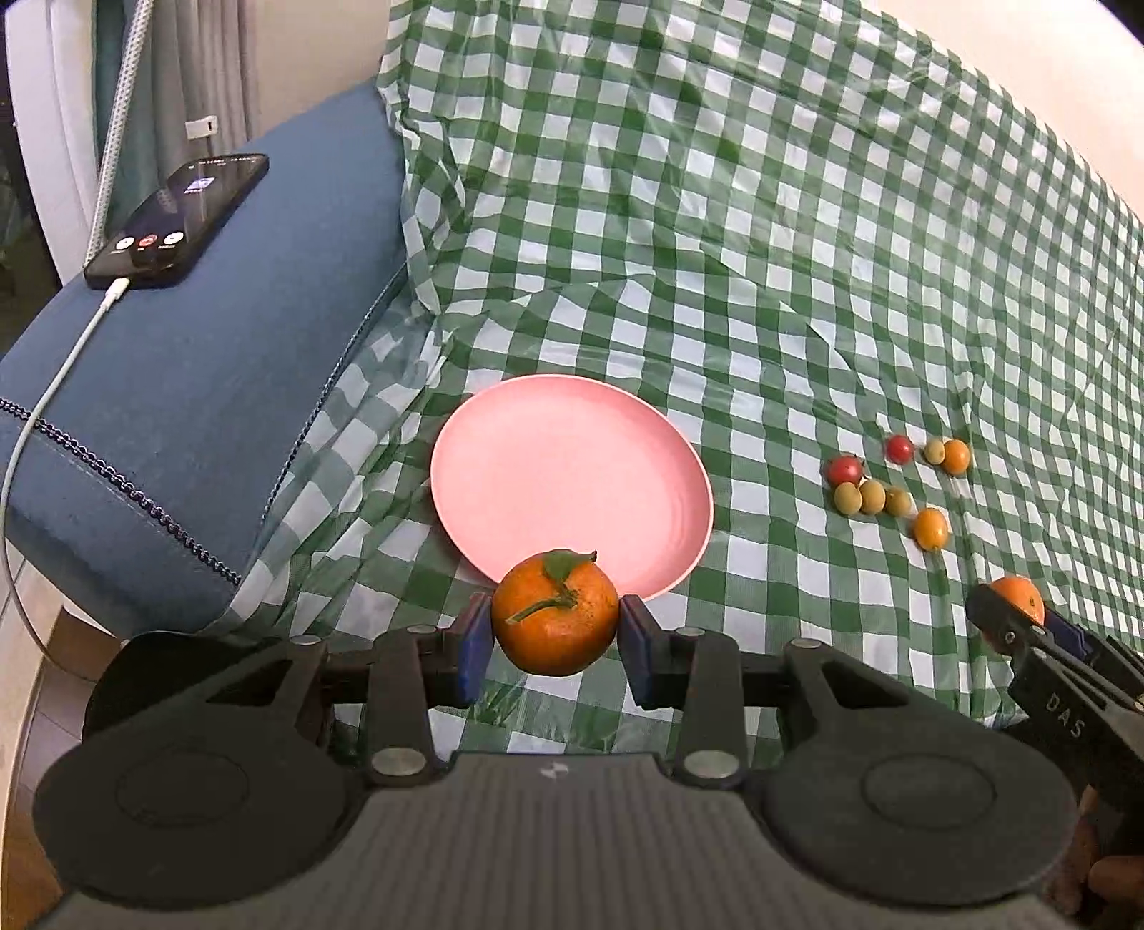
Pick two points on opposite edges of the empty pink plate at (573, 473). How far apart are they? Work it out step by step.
Real size ≈ 20.1 cm
Opposite edges: (431, 466), (712, 499)
Size in the image = √((712 - 431)² + (499 - 466)²) = 283 px
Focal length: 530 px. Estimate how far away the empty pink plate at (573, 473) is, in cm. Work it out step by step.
Distance from the camera = focal length · real size / size in the image = 530 · 20.1 / 283 = 37.6 cm
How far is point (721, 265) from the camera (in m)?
0.55
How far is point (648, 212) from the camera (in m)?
0.56
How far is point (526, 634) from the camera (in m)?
0.13
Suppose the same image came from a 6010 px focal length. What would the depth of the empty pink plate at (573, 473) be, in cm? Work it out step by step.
Distance from the camera = focal length · real size / size in the image = 6010 · 20.1 / 283 = 426.9 cm
